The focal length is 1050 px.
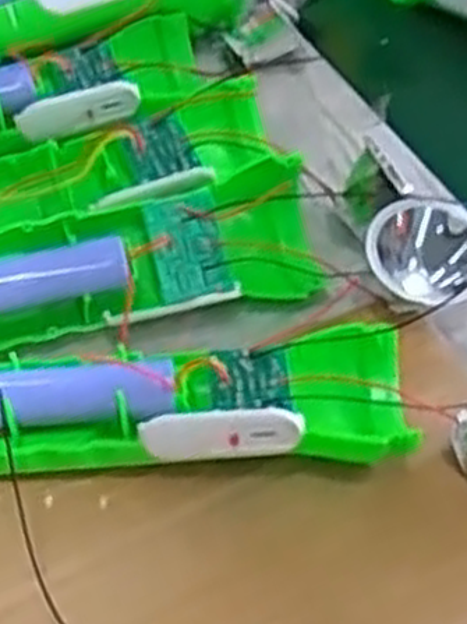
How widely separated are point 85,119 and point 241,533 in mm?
185

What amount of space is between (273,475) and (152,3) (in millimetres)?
217

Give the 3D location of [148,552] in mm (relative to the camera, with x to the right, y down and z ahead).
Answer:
(-27, 75, 325)

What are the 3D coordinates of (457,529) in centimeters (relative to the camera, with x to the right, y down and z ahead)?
(7.2, 7.0, 33.6)

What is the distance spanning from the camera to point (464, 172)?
56.5 centimetres

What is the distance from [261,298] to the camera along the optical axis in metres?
0.388

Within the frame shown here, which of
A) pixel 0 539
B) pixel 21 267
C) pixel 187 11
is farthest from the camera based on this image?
pixel 187 11

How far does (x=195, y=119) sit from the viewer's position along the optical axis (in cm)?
41.8

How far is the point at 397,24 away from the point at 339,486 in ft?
0.932

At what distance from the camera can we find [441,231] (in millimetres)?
379

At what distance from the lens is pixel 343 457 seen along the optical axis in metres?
0.332

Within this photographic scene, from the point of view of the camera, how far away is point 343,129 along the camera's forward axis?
18.37 inches

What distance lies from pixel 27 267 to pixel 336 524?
136mm

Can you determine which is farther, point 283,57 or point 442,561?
point 283,57

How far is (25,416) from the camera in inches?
13.09

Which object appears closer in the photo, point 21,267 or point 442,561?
point 442,561

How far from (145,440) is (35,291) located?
73 mm

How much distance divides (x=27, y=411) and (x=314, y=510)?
9.7cm

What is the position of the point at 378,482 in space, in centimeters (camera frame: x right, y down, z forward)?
(4.8, 5.6, 34.5)

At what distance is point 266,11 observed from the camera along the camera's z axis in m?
0.466

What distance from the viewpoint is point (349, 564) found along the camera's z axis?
324mm

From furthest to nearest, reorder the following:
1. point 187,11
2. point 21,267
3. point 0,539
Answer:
point 187,11 → point 21,267 → point 0,539
